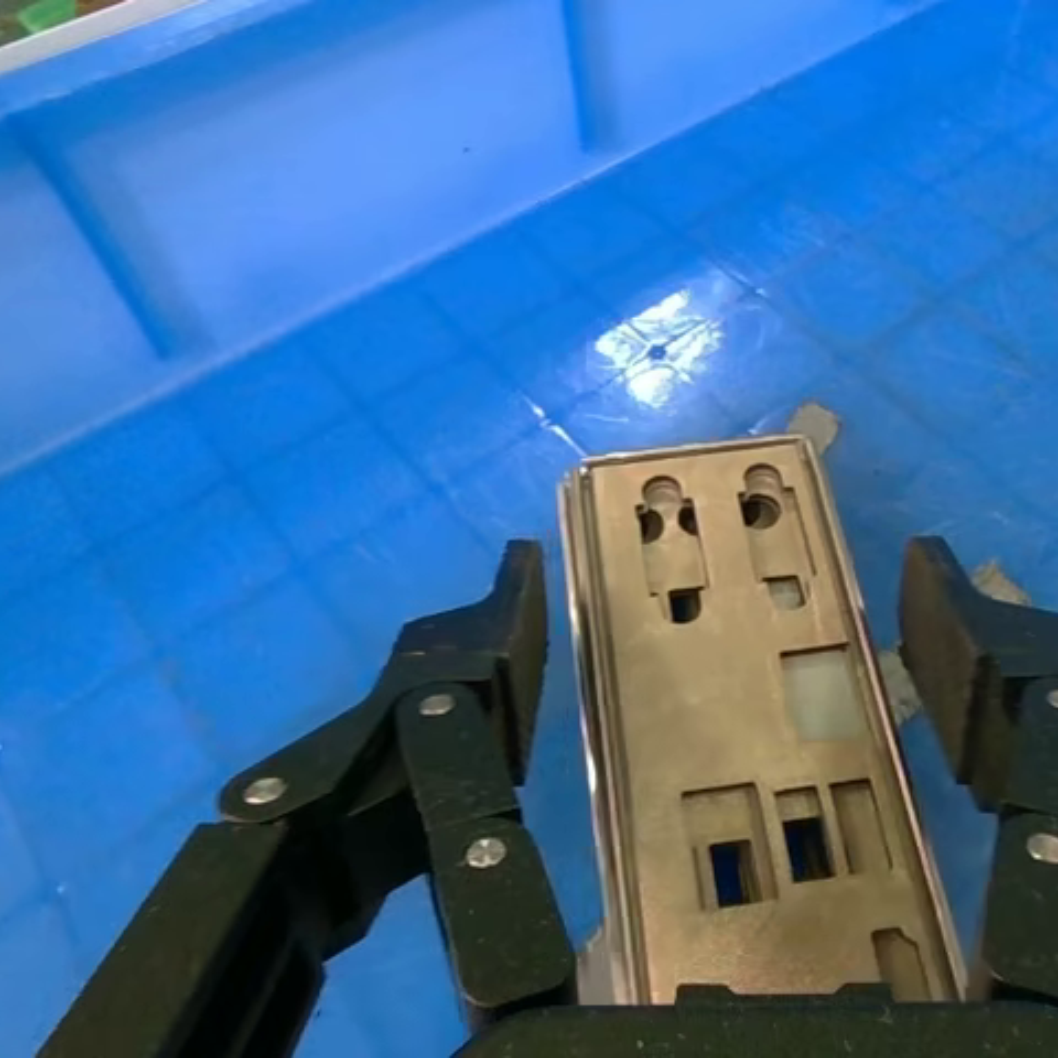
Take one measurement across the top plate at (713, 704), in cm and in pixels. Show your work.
Actual span ~ 5.0 cm
Edges: (585, 739), (890, 716)
Span in the image = sqrt((890 - 585)**2 + (739 - 716)**2) = 306 px
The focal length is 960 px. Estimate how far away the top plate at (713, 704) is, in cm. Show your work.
Distance from the camera = focal length * actual span / span in the image = 960 * 5.0 / 306 = 15.7 cm
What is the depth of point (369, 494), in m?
0.229
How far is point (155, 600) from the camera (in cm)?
21.4
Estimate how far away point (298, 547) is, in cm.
22.1
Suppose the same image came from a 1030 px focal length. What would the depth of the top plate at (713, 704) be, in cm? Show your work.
Distance from the camera = focal length * actual span / span in the image = 1030 * 5.0 / 306 = 16.8 cm
